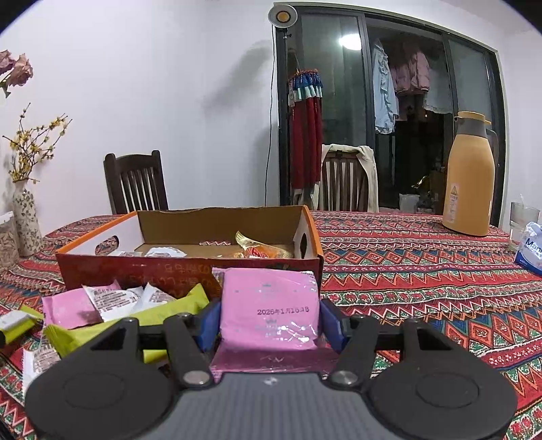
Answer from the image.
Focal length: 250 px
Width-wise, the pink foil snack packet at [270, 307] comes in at 5 cm.
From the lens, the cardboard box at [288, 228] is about 44 cm away.
